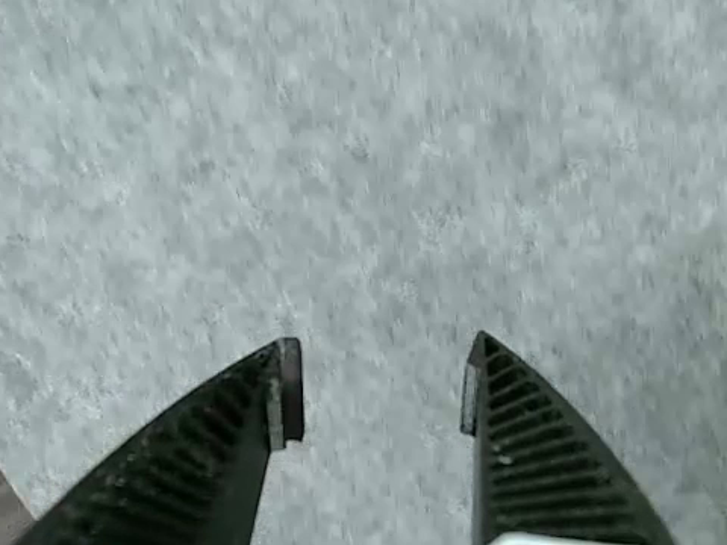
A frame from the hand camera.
The 3D distance between the point at x=50, y=21 and the point at x=111, y=382 comes to 0.134 m.
Taking depth into account, the point at x=84, y=326 and the point at x=450, y=99 are 0.156 m apart.
The camera sees the point at x=111, y=382 at a depth of 0.253 m.
From the lens, the point at x=88, y=183 is about 0.247 m away.
